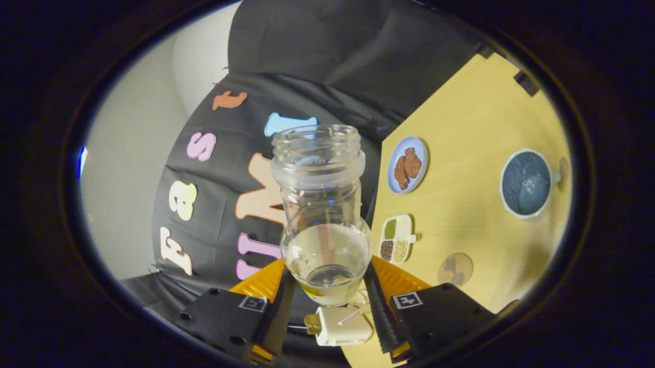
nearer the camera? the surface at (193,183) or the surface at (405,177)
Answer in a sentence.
I'd say the surface at (405,177).
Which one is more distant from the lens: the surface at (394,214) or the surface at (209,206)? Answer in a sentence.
The surface at (209,206) is further.
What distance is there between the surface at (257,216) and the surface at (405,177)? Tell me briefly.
Around 639 mm.
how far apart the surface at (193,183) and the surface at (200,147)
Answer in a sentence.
I get 234 mm.
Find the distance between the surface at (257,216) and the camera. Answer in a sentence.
The depth is 702 mm.
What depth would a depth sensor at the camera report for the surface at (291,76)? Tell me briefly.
760 mm from the camera.
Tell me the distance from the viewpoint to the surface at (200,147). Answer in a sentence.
The surface at (200,147) sits about 681 mm away.
